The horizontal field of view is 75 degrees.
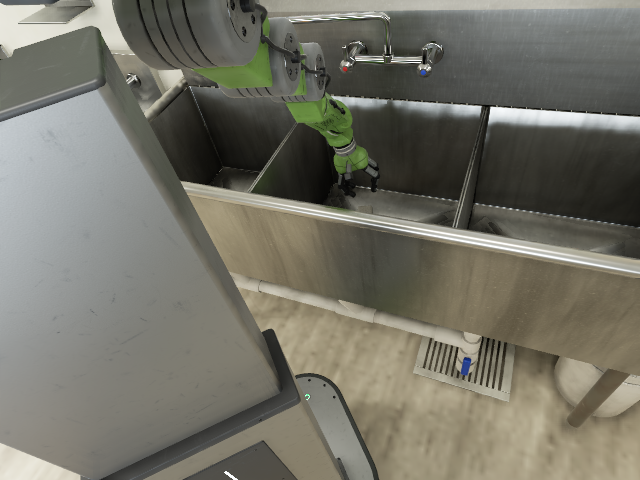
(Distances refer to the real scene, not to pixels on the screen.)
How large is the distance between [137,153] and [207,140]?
56.34 inches

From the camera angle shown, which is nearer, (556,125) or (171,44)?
(171,44)

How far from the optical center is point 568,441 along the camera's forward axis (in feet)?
4.331

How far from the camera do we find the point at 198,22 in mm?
376

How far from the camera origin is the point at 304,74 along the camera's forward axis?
69.1 centimetres

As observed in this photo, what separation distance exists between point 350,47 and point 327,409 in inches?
40.89

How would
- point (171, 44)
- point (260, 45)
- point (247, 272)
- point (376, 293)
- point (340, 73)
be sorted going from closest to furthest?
point (171, 44), point (260, 45), point (376, 293), point (340, 73), point (247, 272)

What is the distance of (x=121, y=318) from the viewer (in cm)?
33.7

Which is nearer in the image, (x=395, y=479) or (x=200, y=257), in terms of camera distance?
(x=200, y=257)

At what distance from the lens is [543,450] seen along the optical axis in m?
1.315

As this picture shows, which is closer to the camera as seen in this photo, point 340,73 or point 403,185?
point 340,73

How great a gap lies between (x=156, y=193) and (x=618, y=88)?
3.599 ft

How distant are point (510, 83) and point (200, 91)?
993 millimetres

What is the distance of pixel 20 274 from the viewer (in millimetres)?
275

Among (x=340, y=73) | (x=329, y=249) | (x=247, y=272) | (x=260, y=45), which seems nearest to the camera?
(x=260, y=45)

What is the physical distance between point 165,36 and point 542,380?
5.121 ft

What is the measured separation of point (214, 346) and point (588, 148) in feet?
3.628

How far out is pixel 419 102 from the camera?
117.1cm

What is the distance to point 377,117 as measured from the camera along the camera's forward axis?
4.138ft

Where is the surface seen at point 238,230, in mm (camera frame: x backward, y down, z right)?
(-1147, -26, -224)

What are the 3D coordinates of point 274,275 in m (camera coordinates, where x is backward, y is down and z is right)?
(-1.265, 0.108, -0.138)

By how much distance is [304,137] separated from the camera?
1251 millimetres

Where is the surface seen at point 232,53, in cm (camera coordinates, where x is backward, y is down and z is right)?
(-40.3, -18.0, -8.5)
